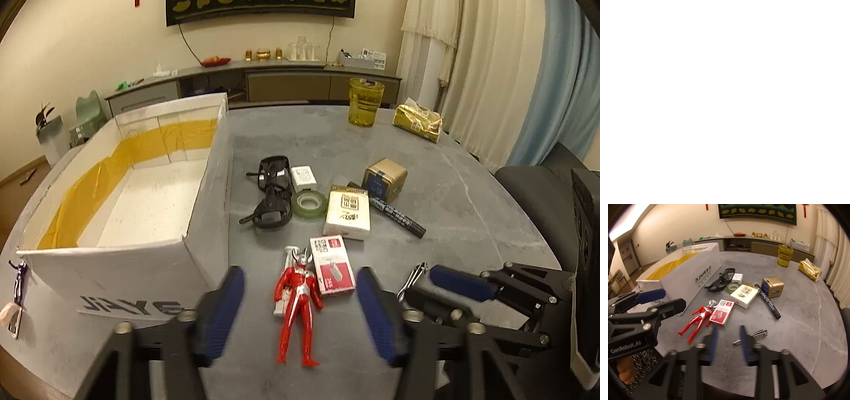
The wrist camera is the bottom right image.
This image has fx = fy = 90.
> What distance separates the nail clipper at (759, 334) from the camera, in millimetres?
~183 millimetres
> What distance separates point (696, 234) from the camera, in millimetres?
~1653 millimetres
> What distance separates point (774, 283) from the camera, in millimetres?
~233 millimetres
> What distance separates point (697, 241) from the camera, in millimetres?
~1497 millimetres
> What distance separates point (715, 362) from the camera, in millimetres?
~158 millimetres
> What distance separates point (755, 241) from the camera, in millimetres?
~1233 millimetres
